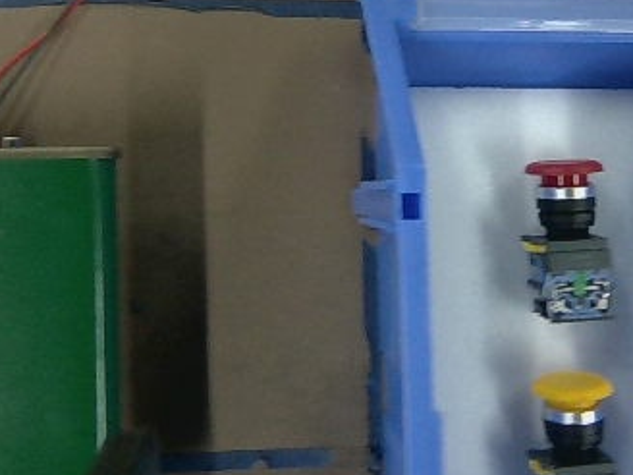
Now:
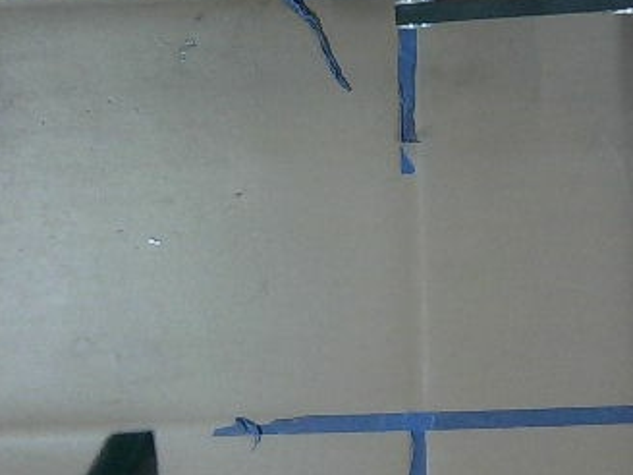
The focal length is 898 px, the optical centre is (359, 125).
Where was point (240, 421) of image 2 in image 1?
out of view
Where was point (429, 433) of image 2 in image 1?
out of view
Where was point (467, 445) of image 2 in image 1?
out of view
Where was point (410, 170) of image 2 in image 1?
out of view
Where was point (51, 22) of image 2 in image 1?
out of view
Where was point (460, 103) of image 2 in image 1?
out of view
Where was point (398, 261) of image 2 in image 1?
out of view
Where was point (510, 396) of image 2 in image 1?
out of view
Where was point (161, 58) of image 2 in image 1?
out of view
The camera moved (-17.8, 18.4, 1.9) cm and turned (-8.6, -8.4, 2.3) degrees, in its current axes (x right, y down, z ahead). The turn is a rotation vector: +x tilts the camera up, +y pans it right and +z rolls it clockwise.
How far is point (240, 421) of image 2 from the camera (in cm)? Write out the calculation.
Match in image 1: out of view, so can't triangulate
Depth by eye ≈ 49.7 cm
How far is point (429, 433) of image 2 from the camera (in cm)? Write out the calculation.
Match in image 1: out of view, so can't triangulate
Depth by eye ≈ 49.6 cm
